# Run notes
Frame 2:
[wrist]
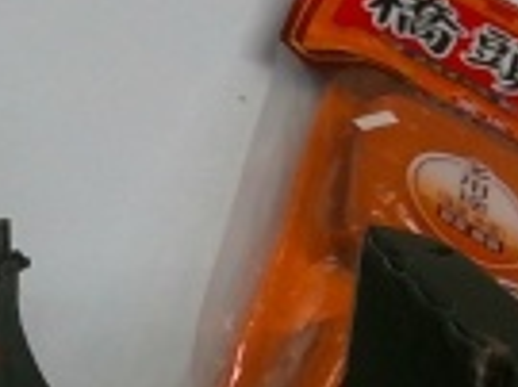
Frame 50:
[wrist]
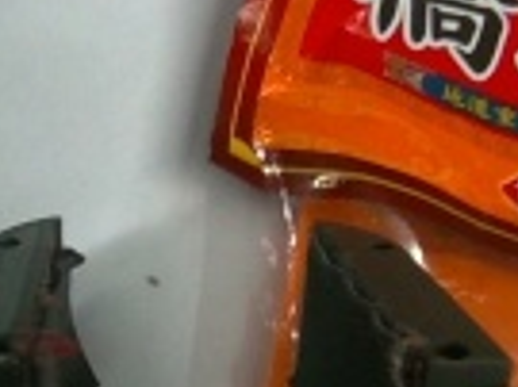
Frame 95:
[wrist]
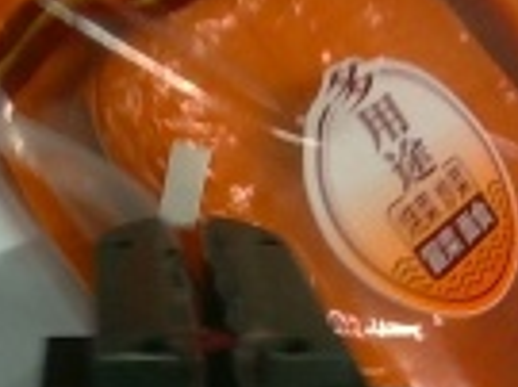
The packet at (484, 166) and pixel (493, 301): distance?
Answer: 2.1 cm
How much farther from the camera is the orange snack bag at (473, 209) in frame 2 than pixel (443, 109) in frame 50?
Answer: 6.2 cm
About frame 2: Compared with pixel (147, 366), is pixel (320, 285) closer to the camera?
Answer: No
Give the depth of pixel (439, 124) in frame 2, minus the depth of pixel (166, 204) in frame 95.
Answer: 12.4 cm
